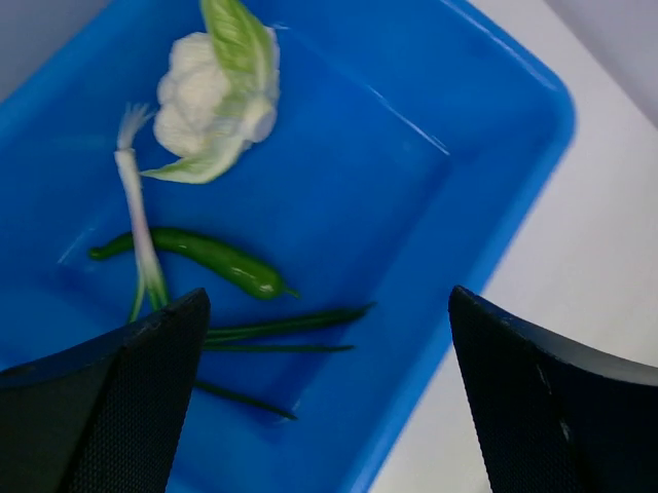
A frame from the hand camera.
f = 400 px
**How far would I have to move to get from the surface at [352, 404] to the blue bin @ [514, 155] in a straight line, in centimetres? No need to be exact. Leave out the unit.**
24

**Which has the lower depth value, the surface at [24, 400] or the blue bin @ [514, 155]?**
surface at [24, 400]

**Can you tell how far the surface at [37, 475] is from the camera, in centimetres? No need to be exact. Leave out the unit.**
7

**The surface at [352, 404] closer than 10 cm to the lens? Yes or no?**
no

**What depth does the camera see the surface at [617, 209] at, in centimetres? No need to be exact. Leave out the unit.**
45

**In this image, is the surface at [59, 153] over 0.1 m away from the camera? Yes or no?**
yes

